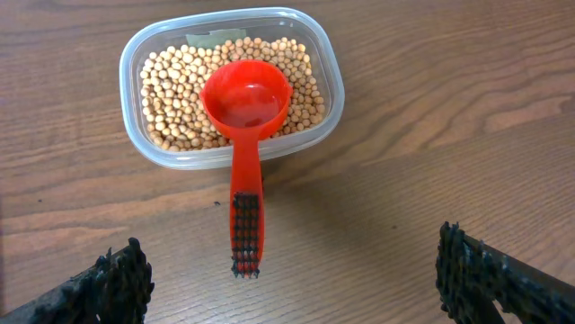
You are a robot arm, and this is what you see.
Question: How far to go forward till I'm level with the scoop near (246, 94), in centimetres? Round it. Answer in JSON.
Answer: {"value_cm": 17}

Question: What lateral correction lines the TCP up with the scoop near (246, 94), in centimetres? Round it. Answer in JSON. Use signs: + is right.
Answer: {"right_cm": -3}

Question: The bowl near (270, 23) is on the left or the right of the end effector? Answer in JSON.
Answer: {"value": "left"}

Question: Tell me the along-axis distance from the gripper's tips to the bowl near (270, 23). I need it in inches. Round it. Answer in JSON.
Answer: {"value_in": 8}

